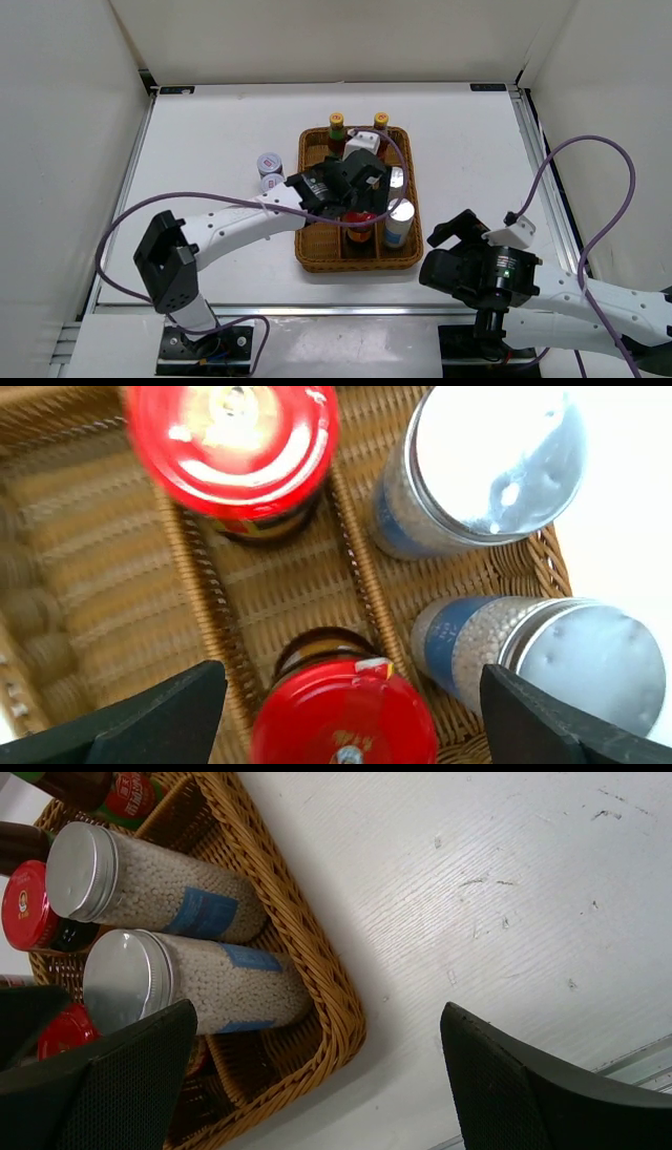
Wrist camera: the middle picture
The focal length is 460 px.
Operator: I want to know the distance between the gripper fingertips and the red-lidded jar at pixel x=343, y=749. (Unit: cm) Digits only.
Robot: 3.1
